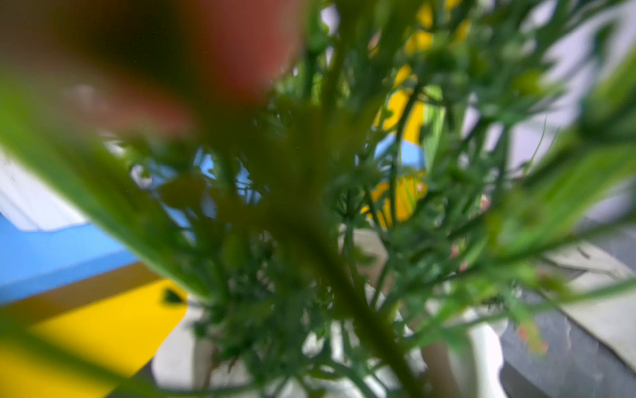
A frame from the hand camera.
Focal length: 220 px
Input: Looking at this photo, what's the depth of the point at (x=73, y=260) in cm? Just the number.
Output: 13.8
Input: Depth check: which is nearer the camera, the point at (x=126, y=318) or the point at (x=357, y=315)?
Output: point at (x=357, y=315)
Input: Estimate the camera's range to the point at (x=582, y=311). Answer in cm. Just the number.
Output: 24.6
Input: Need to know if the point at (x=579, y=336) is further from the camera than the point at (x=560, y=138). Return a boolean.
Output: True
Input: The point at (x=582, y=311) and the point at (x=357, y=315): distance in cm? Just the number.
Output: 33.5
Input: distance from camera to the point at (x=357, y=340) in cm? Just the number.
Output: 7.8
